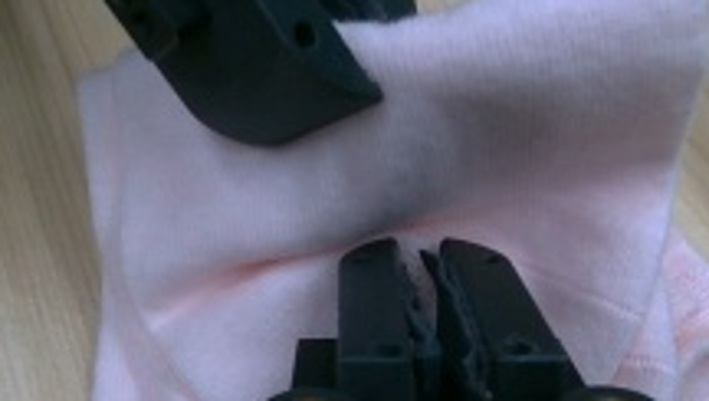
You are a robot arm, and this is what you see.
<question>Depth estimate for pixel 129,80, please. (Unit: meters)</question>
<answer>0.110 meters</answer>
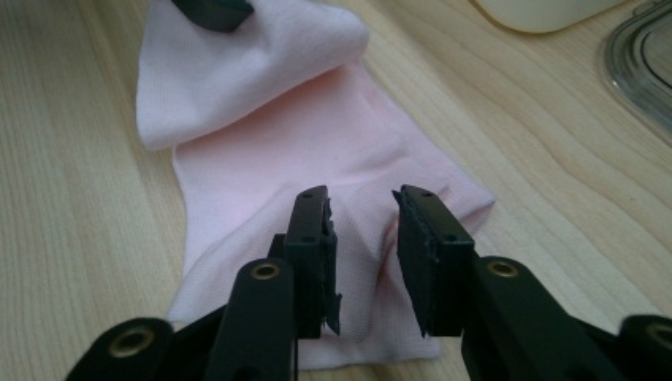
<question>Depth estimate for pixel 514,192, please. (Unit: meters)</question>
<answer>0.129 meters</answer>
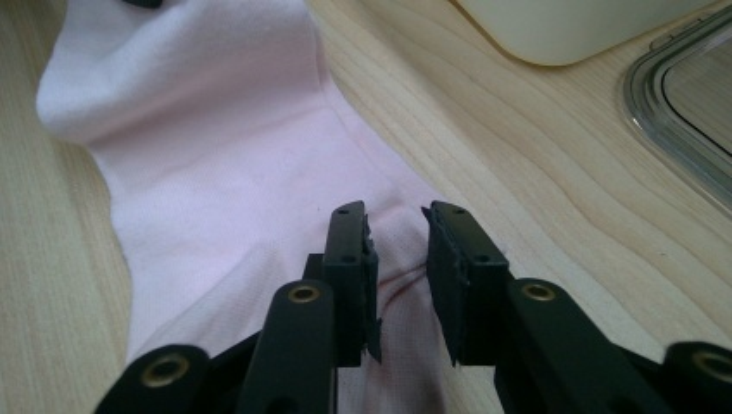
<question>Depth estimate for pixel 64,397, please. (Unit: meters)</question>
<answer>0.099 meters</answer>
